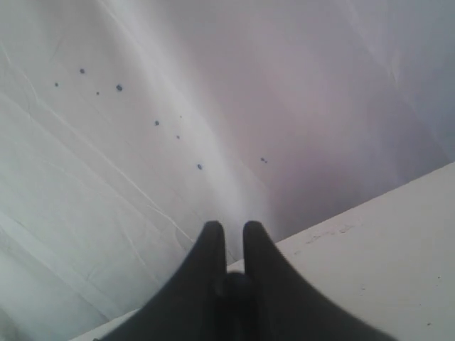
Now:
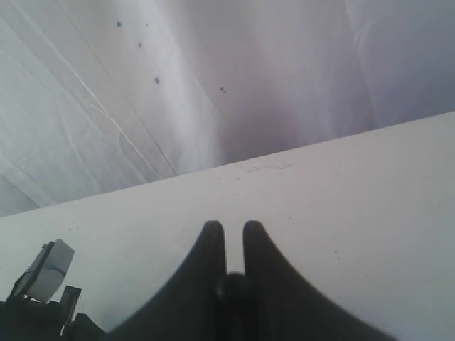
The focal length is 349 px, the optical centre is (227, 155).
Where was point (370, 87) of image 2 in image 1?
[423, 121]
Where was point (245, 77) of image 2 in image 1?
[283, 143]
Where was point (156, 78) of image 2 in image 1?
[198, 164]
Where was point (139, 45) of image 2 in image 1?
[177, 137]
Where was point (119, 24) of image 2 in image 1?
[157, 123]
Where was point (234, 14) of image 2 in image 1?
[256, 85]
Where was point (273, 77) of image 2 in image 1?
[312, 136]
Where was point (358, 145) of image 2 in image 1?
[428, 186]
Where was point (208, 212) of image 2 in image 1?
hidden
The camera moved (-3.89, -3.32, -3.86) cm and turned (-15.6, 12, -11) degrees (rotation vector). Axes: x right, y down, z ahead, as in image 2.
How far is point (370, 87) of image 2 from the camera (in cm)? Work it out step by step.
In image 1: (423, 121)
Lens distortion: small
Without the rotation = (423, 121) rotated by (15.6, -12, 11) degrees = (354, 59)
Disparity in y = 59 - 87 = -28 px
Pixels from centre = 59 - 155 = -96 px
Depth = (focal length * move down - pixels from centre * move ahead) / disparity = (349 * (-3.32) - (-96) * (-3.86)) / (-28) = (-1158.68 - 370.56) / (-28) = -1529.24 / (-28) = 54.6 cm
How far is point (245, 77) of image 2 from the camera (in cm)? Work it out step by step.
In image 1: (283, 143)
Lens distortion: small
Without the rotation = (283, 143) rotated by (15.6, -12, 11) degrees = (221, 50)
Disparity in y = 50 - 77 = -27 px
Pixels from centre = 50 - 155 = -105 px
Depth = (focal length * move down - pixels from centre * move ahead) / disparity = (349 * (-3.32) - (-105) * (-3.86)) / (-27) = (-1158.68 - 405.3) / (-27) = -1563.98 / (-27) = 57.9 cm
